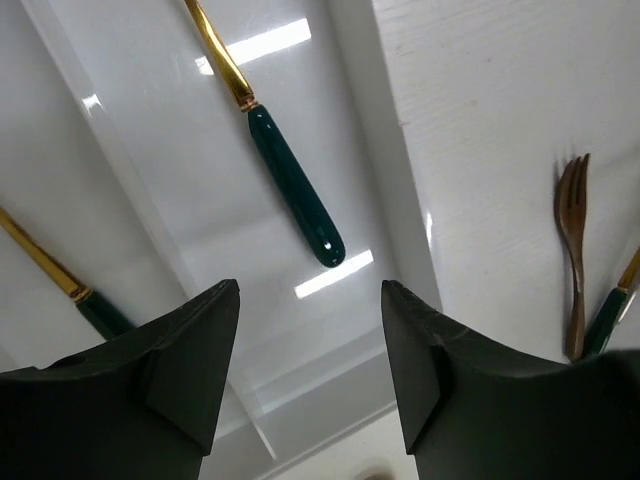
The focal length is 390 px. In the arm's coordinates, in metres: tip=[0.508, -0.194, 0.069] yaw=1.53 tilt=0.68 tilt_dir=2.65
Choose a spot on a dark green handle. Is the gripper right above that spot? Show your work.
Dark green handle: at (318, 229)
Going straight down, the gripper lands at: (279, 254)
Error right in the image ~ 0.015 m
Error up in the image ~ 0.014 m
Image right, in the arm's axes = (cos(yaw), sin(yaw)) = (cos(1.53), sin(1.53)) = (0.041, 0.999)
Image up, in the arm's axes = (-sin(yaw), cos(yaw)) = (-0.999, 0.041)
Move = error right * image right + error up * image up = 0.015 * (0.041, 0.999) + 0.014 * (-0.999, 0.041) = (-0.013, 0.016) m
New position = tip + move = (0.508, -0.194) + (-0.013, 0.016) = (0.495, -0.178) m
Length of the move = sqrt((-0.013)**2 + 0.016**2) = 0.021 m
Lined up (within 0.02 m)? 0.021 >= 0.02, so no
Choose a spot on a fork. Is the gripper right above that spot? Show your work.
Fork: at (572, 185)
Going straight down, the gripper lands at: (279, 254)
Error right in the image ~ 0.188 m
Error up in the image ~ 0.025 m
Image right, in the arm's axes = (cos(yaw), sin(yaw)) = (cos(1.53), sin(1.53)) = (0.041, 0.999)
Image up, in the arm's axes = (-sin(yaw), cos(yaw)) = (-0.999, 0.041)
Move = error right * image right + error up * image up = 0.188 * (0.041, 0.999) + 0.025 * (-0.999, 0.041) = (-0.017, 0.189) m
New position = tip + move = (0.508, -0.194) + (-0.017, 0.189) = (0.491, -0.005) m
Length of the move = sqrt((-0.017)**2 + 0.189**2) = 0.190 m
Lined up (within 0.02 m)? 0.190 >= 0.02, so no
